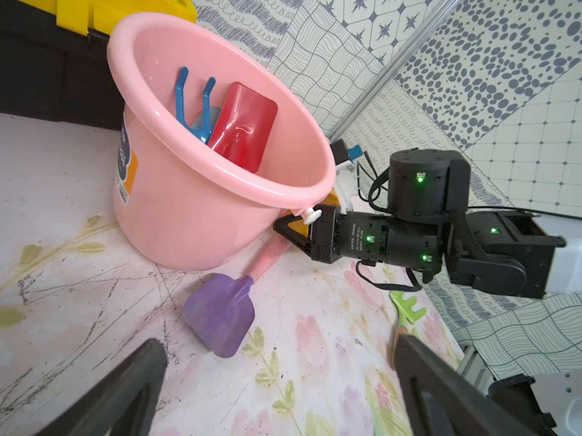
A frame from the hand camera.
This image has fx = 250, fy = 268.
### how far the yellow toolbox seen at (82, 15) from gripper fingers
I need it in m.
0.307

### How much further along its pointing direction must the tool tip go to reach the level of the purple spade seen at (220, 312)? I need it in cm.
14.1

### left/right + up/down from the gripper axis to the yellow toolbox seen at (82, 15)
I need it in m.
0.178 to the left, 0.137 up

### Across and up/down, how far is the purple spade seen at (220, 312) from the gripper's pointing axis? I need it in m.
0.069 to the left, 0.137 down

